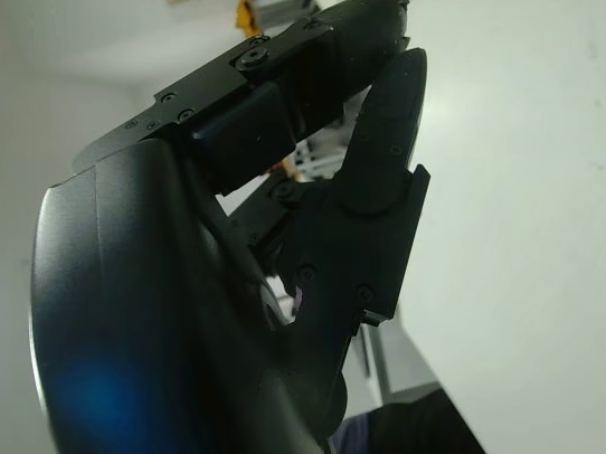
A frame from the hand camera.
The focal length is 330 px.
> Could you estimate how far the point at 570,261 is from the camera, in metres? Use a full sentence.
The distance between the lens and the point at 570,261 is 0.269 metres.
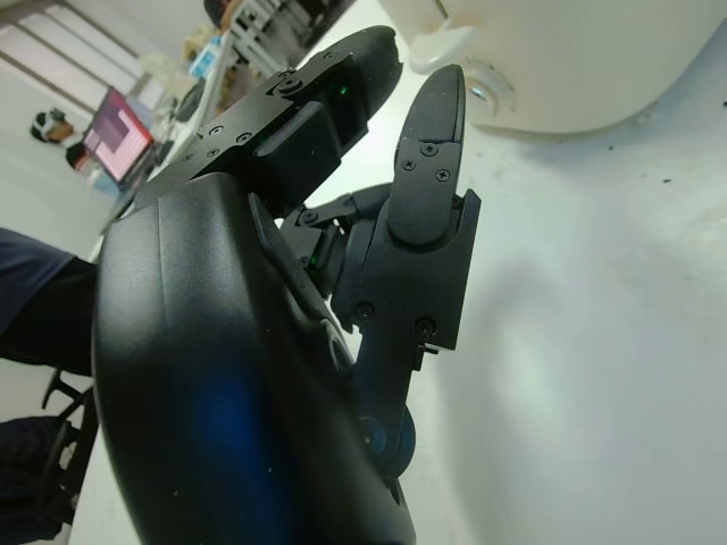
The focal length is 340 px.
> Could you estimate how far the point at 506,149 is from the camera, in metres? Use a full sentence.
The distance between the lens and the point at 506,149 is 0.178 metres.
